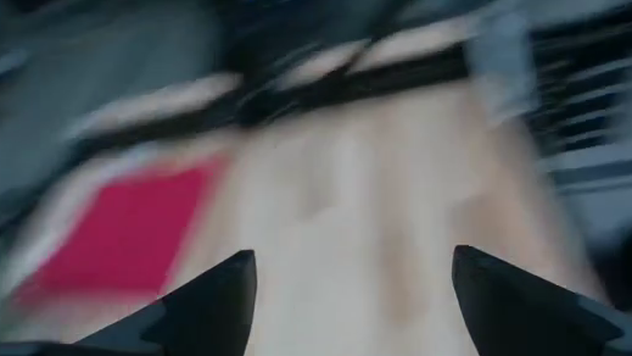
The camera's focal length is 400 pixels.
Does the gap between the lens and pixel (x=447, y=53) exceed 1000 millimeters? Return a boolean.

False

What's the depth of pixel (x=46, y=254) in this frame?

Roughly 598 millimeters

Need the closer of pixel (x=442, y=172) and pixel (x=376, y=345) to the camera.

Pixel (x=376, y=345)

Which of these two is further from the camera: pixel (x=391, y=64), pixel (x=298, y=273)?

Pixel (x=391, y=64)

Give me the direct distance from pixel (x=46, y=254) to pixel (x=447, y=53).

Roughly 685 millimeters

